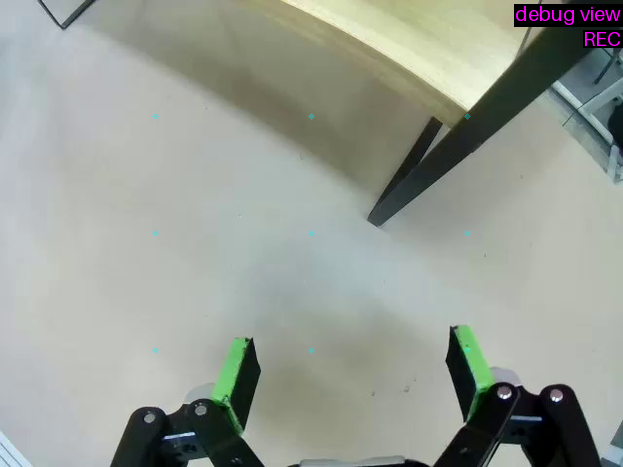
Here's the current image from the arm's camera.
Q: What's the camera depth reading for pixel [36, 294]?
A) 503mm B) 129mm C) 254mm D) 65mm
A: C
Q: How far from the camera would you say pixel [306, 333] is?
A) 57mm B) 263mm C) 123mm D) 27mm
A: B
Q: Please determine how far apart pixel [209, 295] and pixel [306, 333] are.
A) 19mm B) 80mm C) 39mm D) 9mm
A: B
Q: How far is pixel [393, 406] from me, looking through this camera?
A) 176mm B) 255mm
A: B
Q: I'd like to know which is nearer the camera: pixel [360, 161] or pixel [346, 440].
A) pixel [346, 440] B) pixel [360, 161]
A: A
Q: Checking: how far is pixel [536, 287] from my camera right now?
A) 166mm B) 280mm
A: B
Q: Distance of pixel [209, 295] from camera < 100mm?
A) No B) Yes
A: A
